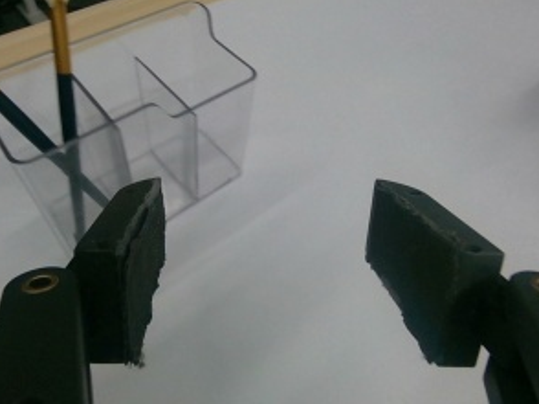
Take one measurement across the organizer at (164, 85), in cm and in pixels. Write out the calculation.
True size ≈ 12.1 cm
Edge pixels: (15, 169), (253, 81)
Apparent size = sqrt((253 - 15)^2 + (169 - 81)^2) = 254 px
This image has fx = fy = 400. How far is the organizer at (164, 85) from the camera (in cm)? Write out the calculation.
Depth = focal length * true size / apparent size = 400 * 12.1 / 254 = 19.1 cm
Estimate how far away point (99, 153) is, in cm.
17.4
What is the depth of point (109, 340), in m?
0.071
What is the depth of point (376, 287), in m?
0.241
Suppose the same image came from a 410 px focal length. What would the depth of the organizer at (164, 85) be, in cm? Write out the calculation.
Depth = focal length * true size / apparent size = 410 * 12.1 / 254 = 19.5 cm
